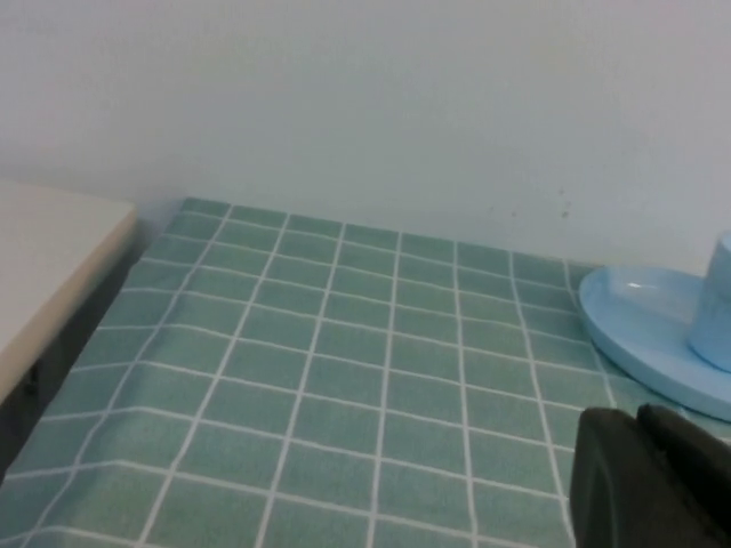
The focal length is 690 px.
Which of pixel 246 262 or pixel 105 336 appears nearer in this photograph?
pixel 105 336

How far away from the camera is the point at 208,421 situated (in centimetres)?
38.3

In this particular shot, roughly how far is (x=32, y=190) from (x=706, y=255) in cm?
60.6

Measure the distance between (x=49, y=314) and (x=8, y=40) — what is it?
0.833 feet

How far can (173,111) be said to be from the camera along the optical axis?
1.963ft

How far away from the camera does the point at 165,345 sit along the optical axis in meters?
0.44

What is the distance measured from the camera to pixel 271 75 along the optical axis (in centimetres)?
57.8

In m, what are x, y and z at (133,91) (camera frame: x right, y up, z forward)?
(-0.198, 0.160, 0.591)

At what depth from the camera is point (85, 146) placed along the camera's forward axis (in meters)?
0.62

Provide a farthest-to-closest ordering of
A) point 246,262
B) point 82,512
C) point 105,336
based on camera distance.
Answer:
point 246,262
point 105,336
point 82,512

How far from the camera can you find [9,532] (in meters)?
0.30

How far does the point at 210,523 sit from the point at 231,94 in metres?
0.38

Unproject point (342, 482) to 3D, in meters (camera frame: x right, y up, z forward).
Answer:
(-0.013, -0.104, 0.359)

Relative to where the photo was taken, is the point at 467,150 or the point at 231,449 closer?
the point at 231,449

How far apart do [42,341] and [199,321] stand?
0.10 m

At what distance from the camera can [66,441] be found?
0.36m

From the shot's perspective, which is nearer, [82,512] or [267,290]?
[82,512]

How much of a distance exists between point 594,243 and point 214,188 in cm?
35.4

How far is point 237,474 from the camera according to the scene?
35.2cm

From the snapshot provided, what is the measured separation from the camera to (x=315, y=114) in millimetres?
594

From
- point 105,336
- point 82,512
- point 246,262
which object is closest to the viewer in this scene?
point 82,512

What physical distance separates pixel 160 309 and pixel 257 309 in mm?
66

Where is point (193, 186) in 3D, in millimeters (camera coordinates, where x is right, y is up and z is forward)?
(-158, 86, 634)
